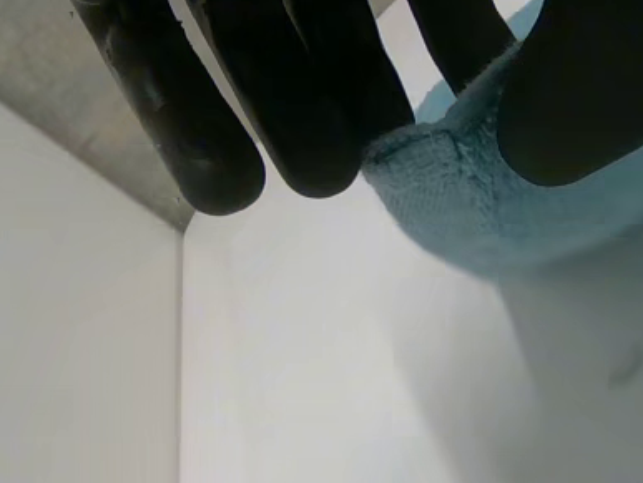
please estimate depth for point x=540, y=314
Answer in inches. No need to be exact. 11 inches.
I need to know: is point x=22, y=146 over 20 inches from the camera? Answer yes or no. Yes.
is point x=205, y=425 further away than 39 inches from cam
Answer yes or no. No.
